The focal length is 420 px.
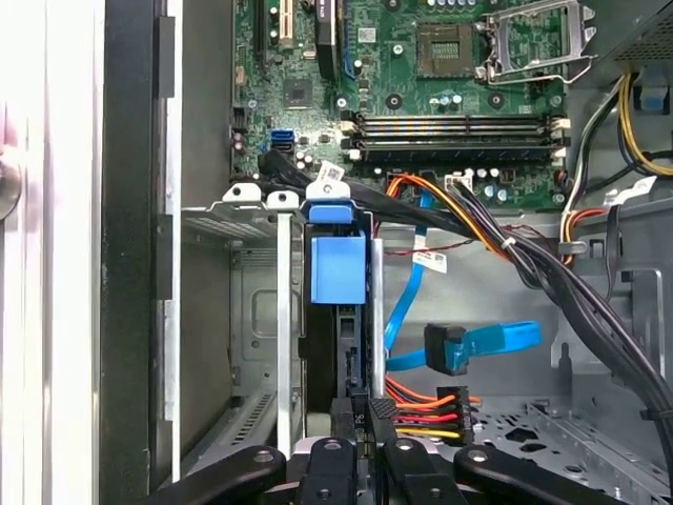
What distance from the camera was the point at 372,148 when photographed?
0.911 feet

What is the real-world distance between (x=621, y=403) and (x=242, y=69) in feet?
1.099

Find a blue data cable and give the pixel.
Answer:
[484, 342]

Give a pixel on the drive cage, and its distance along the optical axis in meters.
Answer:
(263, 316), 0.318 meters

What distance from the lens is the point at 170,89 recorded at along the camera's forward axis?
15.6 cm

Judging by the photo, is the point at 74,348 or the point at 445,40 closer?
the point at 445,40

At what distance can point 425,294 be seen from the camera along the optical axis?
31.9 cm

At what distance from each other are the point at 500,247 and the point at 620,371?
8.7 cm

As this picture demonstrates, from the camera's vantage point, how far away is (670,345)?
0.204m

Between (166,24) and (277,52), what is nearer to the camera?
(166,24)

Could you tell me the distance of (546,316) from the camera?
1.032 feet

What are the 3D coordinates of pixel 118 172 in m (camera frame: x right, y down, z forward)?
(-0.078, -0.031, 0.149)

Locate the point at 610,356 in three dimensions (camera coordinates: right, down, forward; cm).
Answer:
(12.8, 4.6, 19.1)

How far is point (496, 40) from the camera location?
29.9cm

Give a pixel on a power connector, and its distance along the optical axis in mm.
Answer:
(436, 405), 173 mm

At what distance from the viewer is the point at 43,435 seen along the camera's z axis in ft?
1.068

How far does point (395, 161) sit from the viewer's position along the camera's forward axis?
0.296m

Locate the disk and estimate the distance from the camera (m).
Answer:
(339,268), 0.163 m

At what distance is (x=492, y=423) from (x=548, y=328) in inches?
3.34

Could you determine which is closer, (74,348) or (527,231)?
(527,231)

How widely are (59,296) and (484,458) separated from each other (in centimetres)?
34.0
